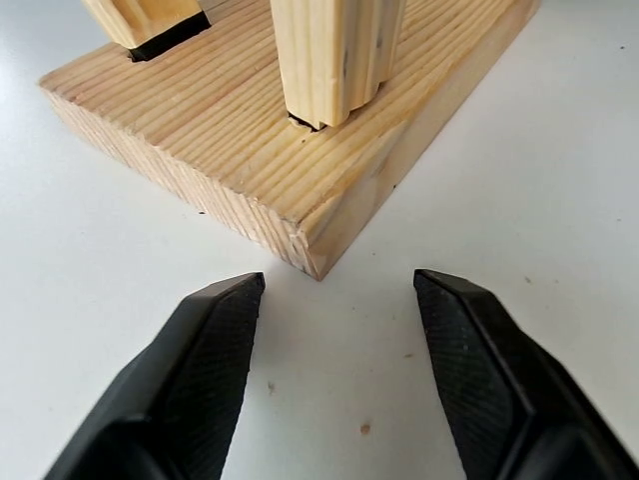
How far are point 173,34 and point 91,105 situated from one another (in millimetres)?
53

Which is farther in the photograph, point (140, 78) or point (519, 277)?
point (140, 78)

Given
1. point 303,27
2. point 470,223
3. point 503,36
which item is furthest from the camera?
point 503,36

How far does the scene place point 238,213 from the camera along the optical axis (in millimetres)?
102

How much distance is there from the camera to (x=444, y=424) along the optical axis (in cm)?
7.7

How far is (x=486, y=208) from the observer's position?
4.38 inches

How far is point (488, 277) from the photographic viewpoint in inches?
3.83

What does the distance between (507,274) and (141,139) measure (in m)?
0.134

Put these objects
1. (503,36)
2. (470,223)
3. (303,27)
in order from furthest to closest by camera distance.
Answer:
(503,36) > (470,223) > (303,27)

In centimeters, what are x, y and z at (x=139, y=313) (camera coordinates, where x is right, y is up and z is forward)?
(-6.2, -1.8, 9.9)

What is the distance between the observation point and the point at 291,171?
0.316ft

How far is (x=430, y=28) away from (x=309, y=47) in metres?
0.092

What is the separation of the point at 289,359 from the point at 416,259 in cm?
5.3

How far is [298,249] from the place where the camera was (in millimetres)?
94

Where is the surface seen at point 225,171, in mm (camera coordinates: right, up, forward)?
(-34, 28, 98)

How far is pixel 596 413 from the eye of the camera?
0.199 ft

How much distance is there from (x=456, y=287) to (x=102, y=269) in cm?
11.8

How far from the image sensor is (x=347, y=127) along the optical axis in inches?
4.20

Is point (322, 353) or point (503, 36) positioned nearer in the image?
point (322, 353)

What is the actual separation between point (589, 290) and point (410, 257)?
0.053m

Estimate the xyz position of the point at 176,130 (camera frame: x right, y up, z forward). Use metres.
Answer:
(-0.056, 0.047, 0.111)

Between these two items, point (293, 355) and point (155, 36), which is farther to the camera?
point (155, 36)

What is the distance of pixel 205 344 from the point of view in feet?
0.207
